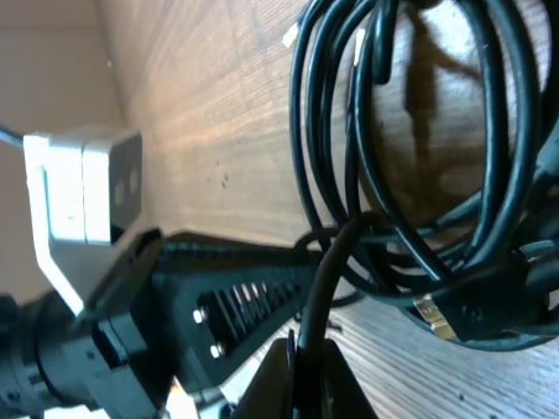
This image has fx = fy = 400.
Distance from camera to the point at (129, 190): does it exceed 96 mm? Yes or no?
yes
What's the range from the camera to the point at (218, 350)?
approx. 179 mm
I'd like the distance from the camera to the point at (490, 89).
approx. 113 mm
